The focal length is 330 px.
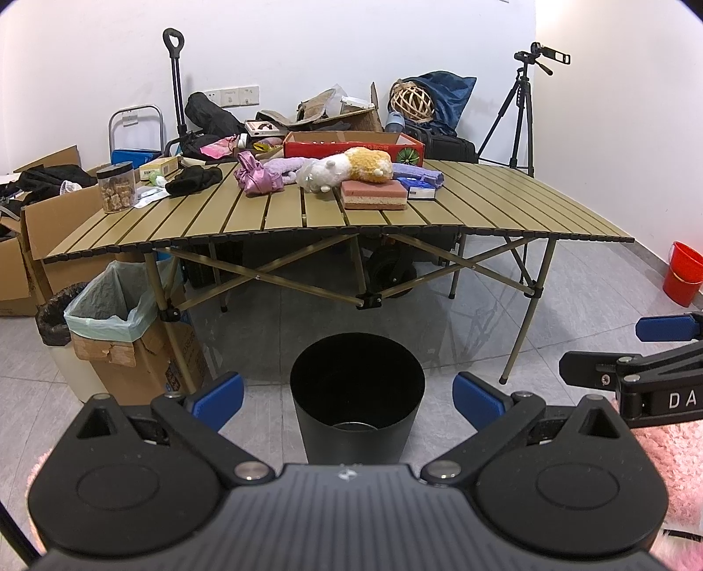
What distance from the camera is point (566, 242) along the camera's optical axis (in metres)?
1.731

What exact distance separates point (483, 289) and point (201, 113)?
1.379m

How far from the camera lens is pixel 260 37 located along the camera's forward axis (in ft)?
3.507

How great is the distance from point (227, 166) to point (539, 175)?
2753mm

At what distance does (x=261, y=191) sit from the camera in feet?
1.840

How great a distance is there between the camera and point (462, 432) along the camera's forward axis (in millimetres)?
713

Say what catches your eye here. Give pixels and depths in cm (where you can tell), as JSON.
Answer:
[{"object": "lined box", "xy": [131, 334], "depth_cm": 50.0}, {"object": "red bucket", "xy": [683, 279]}, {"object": "jar", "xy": [116, 186], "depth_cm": 51.8}, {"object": "tripod", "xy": [522, 105], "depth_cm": 112.4}]

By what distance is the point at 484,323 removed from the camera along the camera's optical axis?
1065 mm

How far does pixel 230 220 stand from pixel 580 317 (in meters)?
1.297

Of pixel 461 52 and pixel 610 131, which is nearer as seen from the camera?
pixel 461 52

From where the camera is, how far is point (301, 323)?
1055mm

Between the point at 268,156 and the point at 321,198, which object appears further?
the point at 268,156

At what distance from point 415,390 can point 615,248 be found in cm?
222.1

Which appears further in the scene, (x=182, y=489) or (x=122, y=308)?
(x=122, y=308)

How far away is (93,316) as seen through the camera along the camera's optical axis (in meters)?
0.583

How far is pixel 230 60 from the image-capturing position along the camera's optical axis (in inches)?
43.52

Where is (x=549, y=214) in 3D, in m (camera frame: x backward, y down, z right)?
(-0.576, -0.165, 0.414)

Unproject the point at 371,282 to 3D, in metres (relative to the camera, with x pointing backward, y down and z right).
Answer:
(-1.152, -0.041, 0.075)
